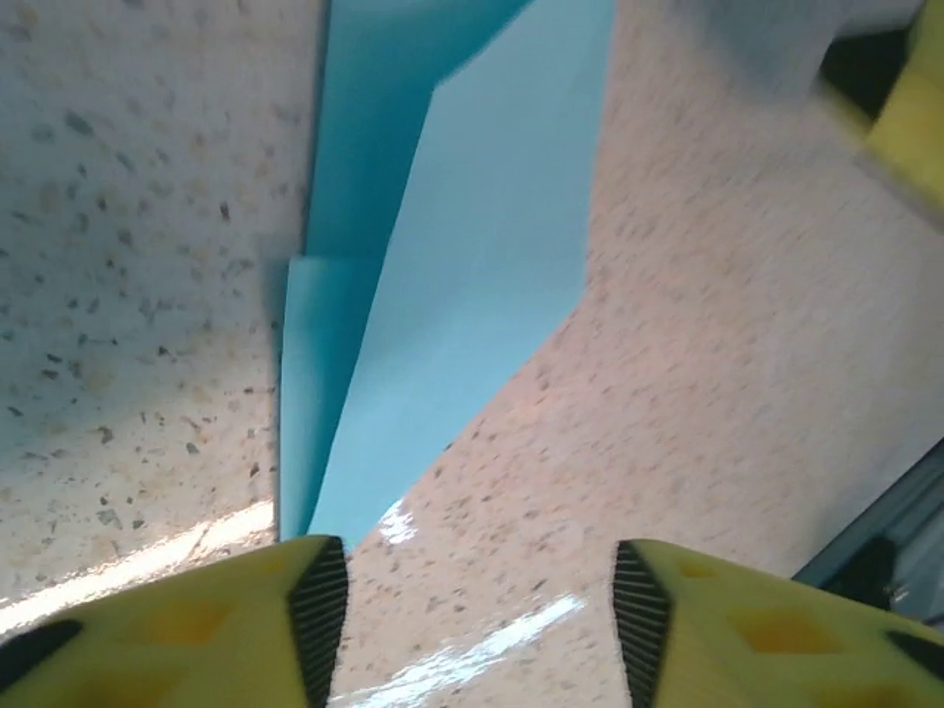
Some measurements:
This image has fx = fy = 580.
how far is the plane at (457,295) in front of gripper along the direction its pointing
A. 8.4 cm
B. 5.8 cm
A.

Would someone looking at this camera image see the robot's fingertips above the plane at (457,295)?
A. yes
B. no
B.

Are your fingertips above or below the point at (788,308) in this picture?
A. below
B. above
A.

